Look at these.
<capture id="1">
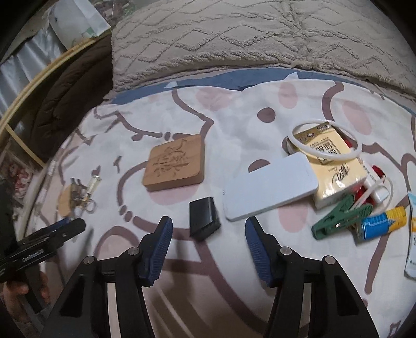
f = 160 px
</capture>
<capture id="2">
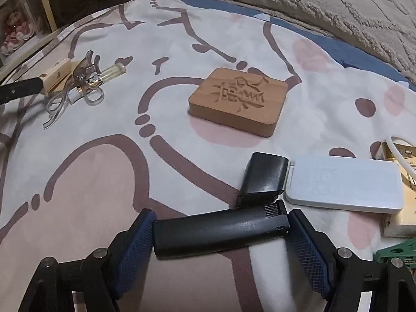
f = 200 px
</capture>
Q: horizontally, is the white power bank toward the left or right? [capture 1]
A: Right.
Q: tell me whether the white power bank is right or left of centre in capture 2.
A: Right.
